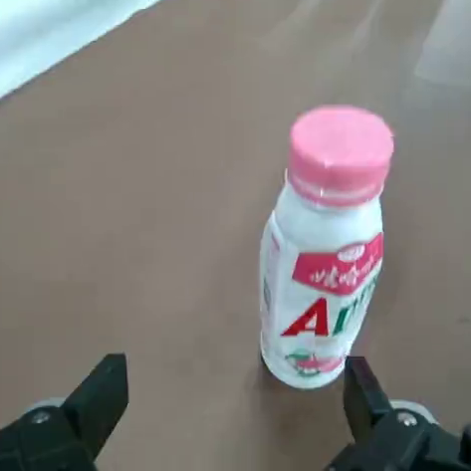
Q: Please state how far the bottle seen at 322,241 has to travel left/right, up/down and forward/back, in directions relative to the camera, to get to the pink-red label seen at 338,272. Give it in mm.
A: Right by 9 millimeters, down by 14 millimeters and forward by 9 millimeters
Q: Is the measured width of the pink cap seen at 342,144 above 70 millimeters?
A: No
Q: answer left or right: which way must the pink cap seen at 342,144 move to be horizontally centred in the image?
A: Left
